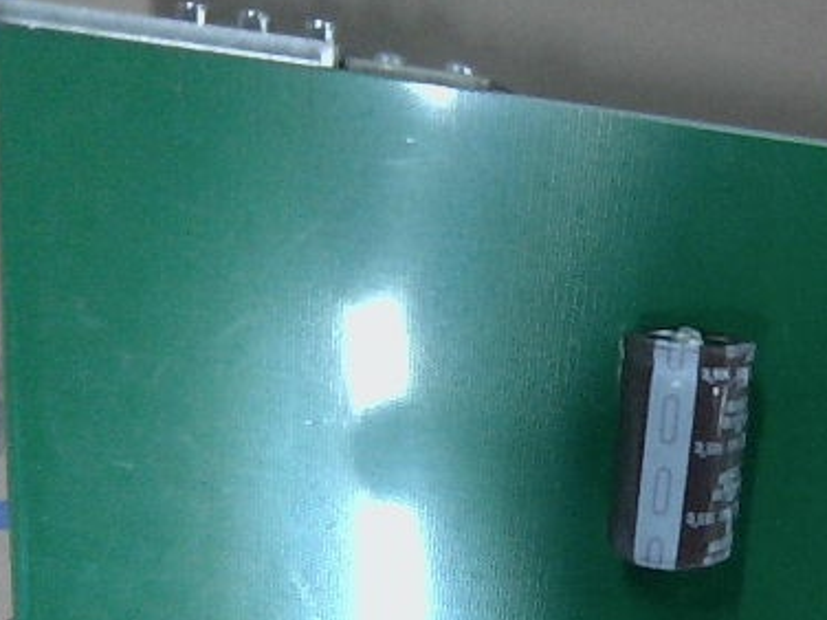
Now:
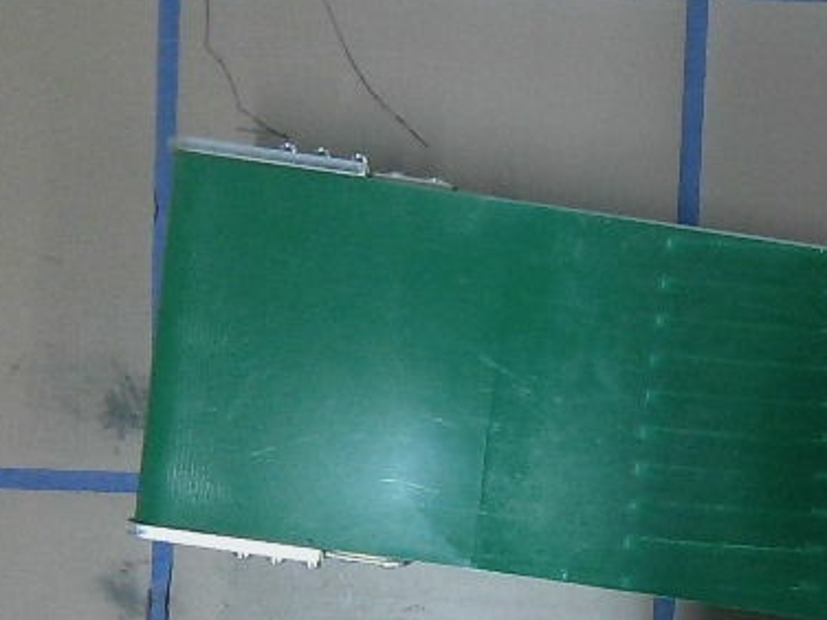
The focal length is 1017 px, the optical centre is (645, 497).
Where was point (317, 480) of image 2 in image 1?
[289, 576]
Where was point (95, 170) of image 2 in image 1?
out of view
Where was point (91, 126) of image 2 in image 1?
out of view
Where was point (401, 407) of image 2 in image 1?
[415, 463]
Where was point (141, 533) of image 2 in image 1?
out of view
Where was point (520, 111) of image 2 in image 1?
out of view
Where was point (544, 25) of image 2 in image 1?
out of view
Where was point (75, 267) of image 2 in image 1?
out of view
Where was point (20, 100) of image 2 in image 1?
out of view
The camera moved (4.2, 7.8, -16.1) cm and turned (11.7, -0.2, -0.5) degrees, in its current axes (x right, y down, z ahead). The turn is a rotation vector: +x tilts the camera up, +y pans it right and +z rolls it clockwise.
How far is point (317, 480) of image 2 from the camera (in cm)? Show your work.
In image 1: (289, 576)
Lens distortion: small
With the camera's turn undone = (289, 576) rotated by (-11.7, 0.2, 0.5) degrees = (278, 788)
Shift in y = 788 - 480 = 308 px
Pixels from centre = 788 - 497 = 291 px
Depth = (focal length × move down - pixels from centre × move ahead) / shift = (1017 × 7.8 - 291 × (-16.1)) / 308 = (7932.6 - (-4685.1)) / 308 = 12617.7 / 308 = 41.0 cm
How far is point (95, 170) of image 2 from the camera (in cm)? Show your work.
In image 1: out of view, so can't triangulate
Estimated depth ≈ 47.2 cm
